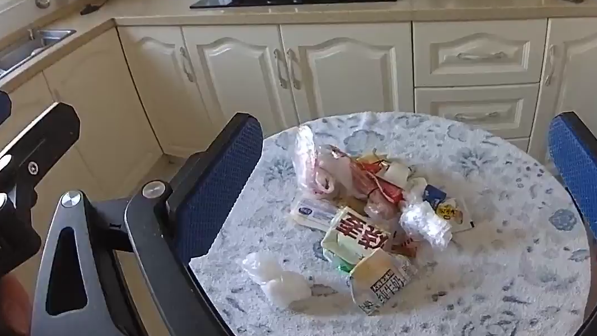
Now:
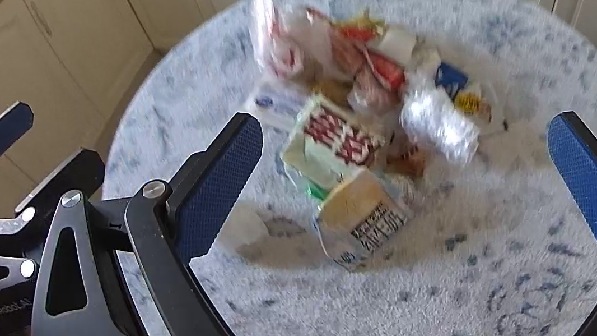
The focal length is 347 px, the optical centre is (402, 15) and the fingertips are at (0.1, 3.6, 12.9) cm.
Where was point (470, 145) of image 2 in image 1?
[446, 234]
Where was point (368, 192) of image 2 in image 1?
[381, 262]
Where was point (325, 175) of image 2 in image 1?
[351, 256]
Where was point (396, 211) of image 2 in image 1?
[399, 276]
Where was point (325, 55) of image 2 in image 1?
[348, 181]
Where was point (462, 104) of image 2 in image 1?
[441, 211]
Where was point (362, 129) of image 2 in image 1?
[375, 227]
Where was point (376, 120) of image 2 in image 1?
[384, 222]
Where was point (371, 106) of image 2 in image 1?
[380, 214]
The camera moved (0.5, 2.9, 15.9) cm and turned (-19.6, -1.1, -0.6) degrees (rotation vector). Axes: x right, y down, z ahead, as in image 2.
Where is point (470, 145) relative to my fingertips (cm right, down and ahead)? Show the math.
Match in image 1: (446, 234)
Lens distortion: too large to triangulate
Depth ≈ 23.6 cm
Right of the camera ≈ 5.0 cm
Down from the camera ≈ 9.4 cm
From the fingertips = (right, down, depth) − fingertips = (5.0, 9.4, 23.6) − (0.1, 3.6, 12.9) = (4.9, 5.8, 10.7) cm
Between the fingers? no
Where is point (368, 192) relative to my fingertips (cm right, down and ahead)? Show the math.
Match in image 1: (381, 262)
Lens distortion: too large to triangulate
Depth ≈ 20.0 cm
Right of the camera ≈ -2.2 cm
Down from the camera ≈ 11.2 cm
From the fingertips = (right, down, depth) − fingertips = (-2.2, 11.2, 20.0) − (0.1, 3.6, 12.9) = (-2.3, 7.6, 7.1) cm
Between the fingers? no
